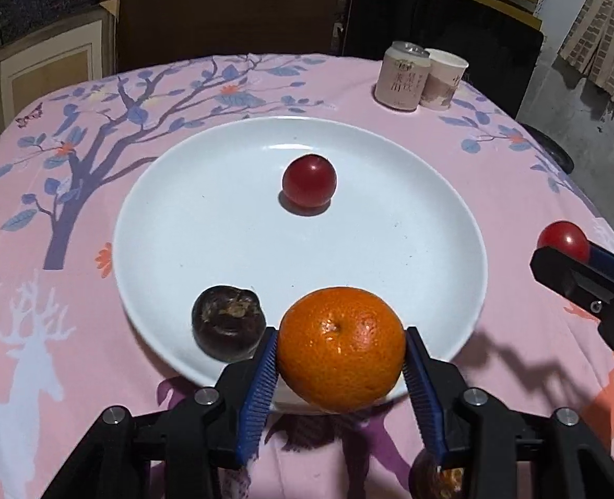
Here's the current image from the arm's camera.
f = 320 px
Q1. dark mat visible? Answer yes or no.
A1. No

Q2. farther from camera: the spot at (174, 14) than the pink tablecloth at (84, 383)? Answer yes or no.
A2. Yes

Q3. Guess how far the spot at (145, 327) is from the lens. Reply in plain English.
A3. The photo places the spot at (145, 327) at a depth of 14.3 centimetres.

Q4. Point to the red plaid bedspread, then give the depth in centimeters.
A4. There isn't a red plaid bedspread in this view.

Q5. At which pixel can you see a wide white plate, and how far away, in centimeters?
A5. (220, 237), 22.5 centimetres

